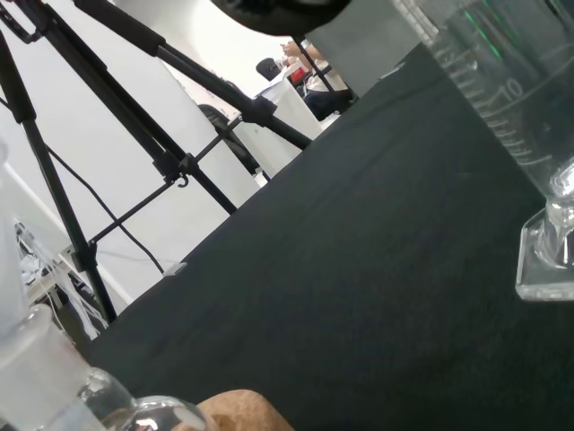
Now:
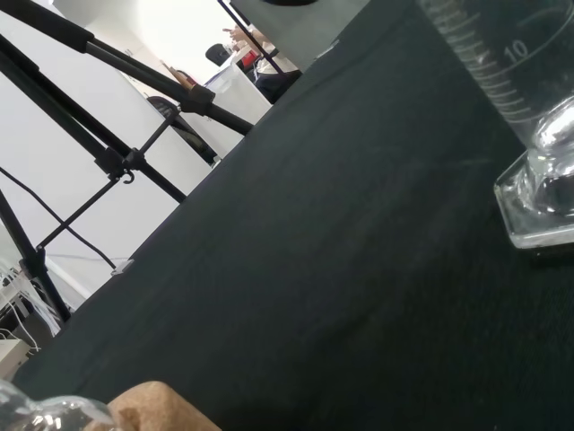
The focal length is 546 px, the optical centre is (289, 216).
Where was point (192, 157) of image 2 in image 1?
[237, 167]
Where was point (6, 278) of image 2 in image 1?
[46, 268]
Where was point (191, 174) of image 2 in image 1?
[236, 184]
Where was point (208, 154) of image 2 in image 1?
[251, 165]
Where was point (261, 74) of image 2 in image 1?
[310, 90]
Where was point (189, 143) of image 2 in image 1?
[234, 152]
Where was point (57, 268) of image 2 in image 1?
[99, 264]
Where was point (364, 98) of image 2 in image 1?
[442, 122]
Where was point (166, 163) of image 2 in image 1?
[210, 170]
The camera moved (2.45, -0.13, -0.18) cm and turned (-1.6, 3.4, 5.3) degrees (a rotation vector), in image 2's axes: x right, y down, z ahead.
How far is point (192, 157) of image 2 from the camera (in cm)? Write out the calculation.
Same point in image 1: (237, 167)
Lens distortion: small
Without the rotation = (237, 167) rotated by (1.6, -3.4, -5.3) degrees = (199, 158)
Shift in x = 199 - 192 = 7 px, too small to triangulate
Estimated depth ≈ 267.3 cm
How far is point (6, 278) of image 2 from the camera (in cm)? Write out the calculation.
Same point in image 1: (46, 268)
Lens distortion: small
Without the rotation = (46, 268) rotated by (1.6, -3.4, -5.3) degrees = (12, 278)
Shift in x = 12 - 6 = 6 px, too small to triangulate
Estimated depth ≈ 284.6 cm
